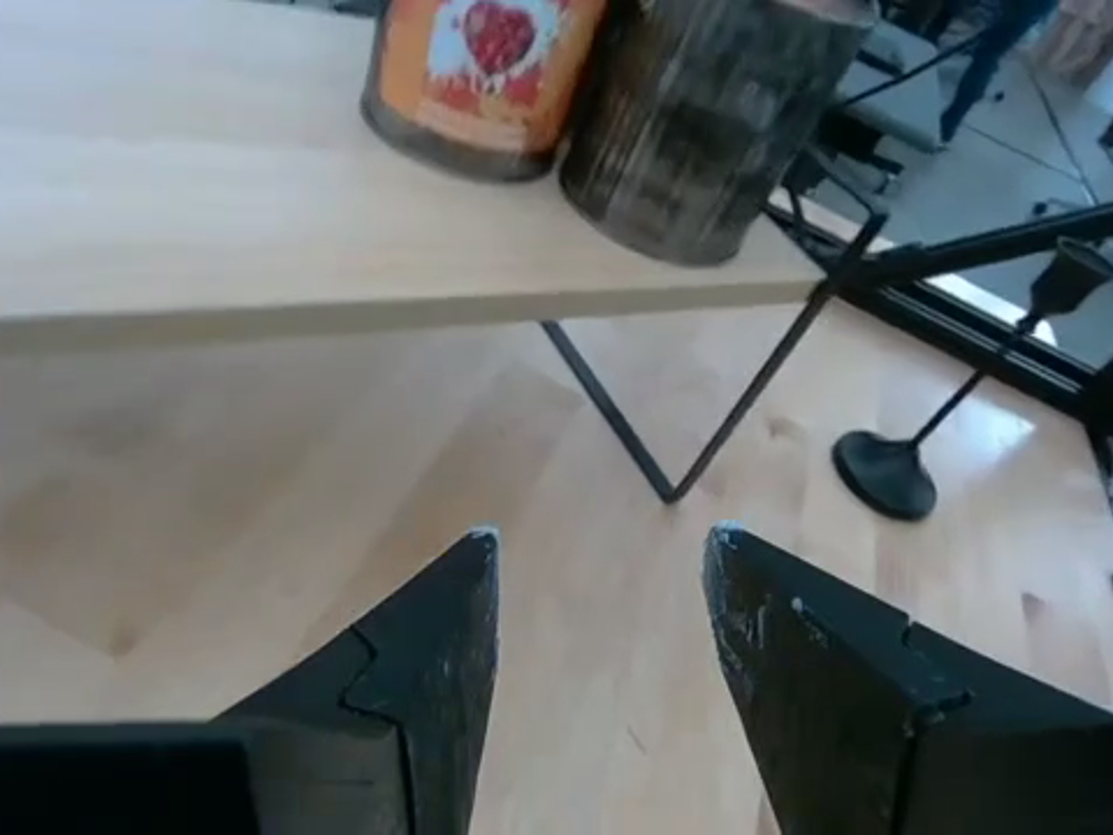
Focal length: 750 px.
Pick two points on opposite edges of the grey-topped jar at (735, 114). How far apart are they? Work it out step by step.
Actual size ≈ 7.0 cm
Edges: (617, 46), (799, 152)
Size in the image = √((799 − 617)² + (152 − 46)²) = 211 px
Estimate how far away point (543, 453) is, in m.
0.391
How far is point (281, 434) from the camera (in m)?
0.344
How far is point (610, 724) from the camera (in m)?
0.296
